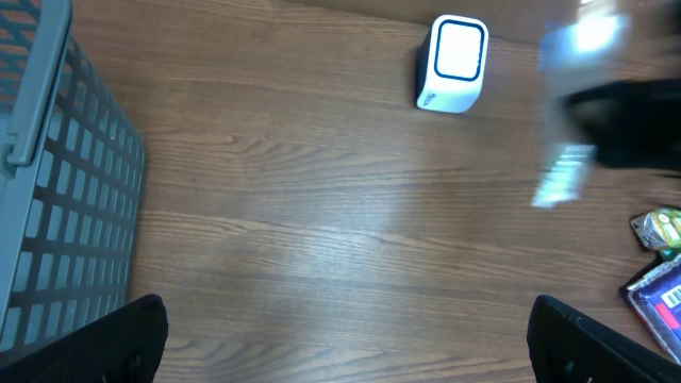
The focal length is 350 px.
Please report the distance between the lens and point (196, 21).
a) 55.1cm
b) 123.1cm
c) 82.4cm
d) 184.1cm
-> a) 55.1cm
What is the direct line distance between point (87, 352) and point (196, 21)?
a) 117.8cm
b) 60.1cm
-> b) 60.1cm
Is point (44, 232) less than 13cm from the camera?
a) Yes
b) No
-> b) No
